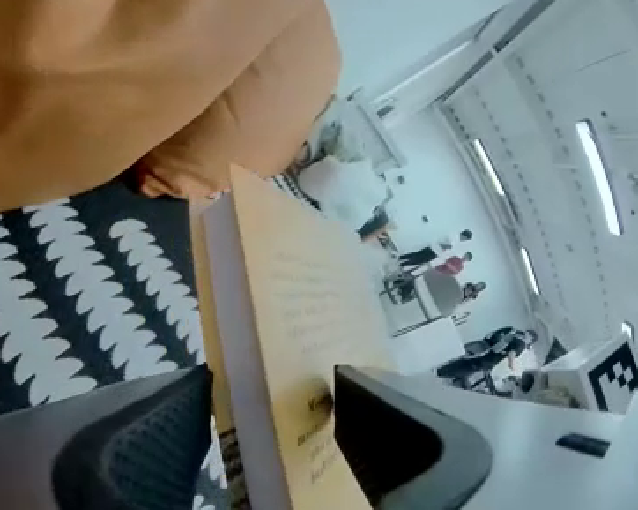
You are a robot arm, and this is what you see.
Operator: Not the pixel distance, the real one: how far is the spot at x=445, y=302 from the spot at pixel x=300, y=313?
Robot: Roughly 261 centimetres in a straight line.
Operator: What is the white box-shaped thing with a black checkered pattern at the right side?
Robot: It looks like a white box with a black-and-white square marker on it.
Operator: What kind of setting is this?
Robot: A bright indoor room with people in the background
Operator: Tell me how far into the scene the spot at x=464, y=207 sits, measured from the camera.
Robot: Roughly 518 centimetres from the viewpoint.
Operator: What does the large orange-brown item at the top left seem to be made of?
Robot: Fabric, or something like it
